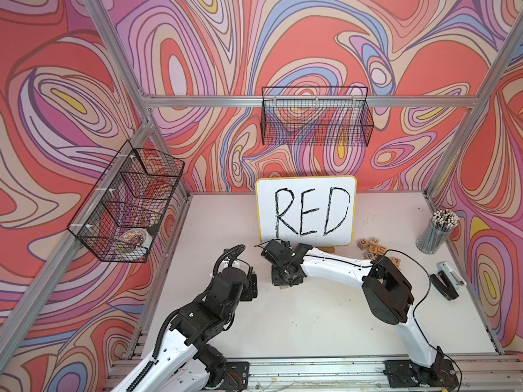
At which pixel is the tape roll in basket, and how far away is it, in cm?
(142, 237), 72.7 cm
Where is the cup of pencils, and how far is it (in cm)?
(442, 221), 88.9 cm
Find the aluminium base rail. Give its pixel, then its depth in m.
(304, 387), 0.739 m
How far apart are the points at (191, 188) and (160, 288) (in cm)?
49.8
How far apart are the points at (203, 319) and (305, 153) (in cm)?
79.7
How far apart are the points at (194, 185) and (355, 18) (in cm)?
92.2
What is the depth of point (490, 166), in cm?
87.0
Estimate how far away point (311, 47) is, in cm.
81.2
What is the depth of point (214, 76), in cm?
86.8
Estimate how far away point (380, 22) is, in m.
0.766
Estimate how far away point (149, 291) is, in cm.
96.8
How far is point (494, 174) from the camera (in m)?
0.850
